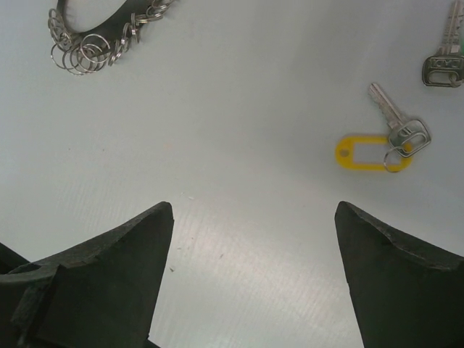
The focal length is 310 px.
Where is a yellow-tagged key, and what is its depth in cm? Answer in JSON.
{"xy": [362, 150], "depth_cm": 20.8}
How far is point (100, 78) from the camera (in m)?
0.26
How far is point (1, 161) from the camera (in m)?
0.30
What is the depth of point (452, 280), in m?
0.07
